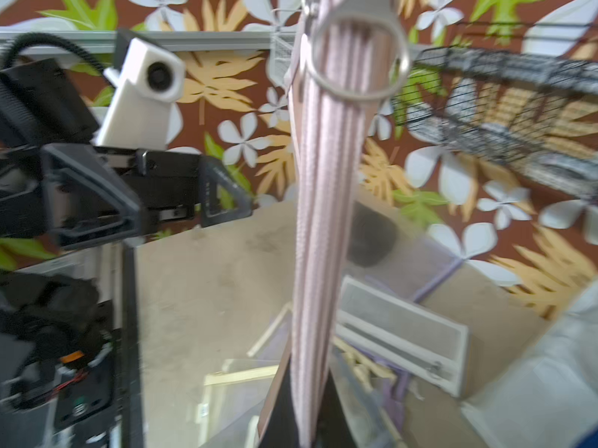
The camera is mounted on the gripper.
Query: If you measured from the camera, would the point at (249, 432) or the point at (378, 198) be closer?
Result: Should be the point at (249, 432).
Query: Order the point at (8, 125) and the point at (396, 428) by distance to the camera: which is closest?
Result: The closer one is the point at (8, 125).
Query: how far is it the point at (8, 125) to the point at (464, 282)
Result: The distance is about 72.8 cm.
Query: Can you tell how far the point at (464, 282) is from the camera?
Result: Estimated at 55.8 cm.
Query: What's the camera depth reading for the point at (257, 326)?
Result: 47.9 cm from the camera.
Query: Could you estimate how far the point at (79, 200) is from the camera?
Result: The point at (79, 200) sits about 16.8 cm away.
